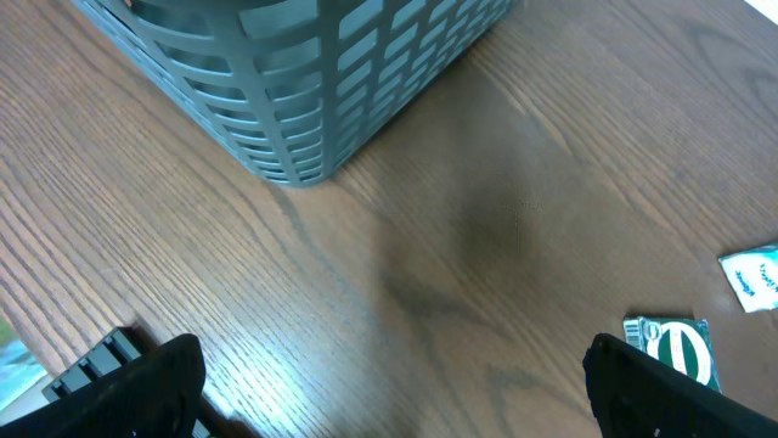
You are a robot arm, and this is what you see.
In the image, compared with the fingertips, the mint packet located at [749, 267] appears higher.
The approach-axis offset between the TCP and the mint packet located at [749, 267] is 9.1 inches.
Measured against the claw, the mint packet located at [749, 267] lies right.
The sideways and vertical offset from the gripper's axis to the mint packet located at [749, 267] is 12.9 inches to the right and 4.9 inches down.
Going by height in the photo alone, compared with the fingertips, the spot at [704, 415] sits lower.
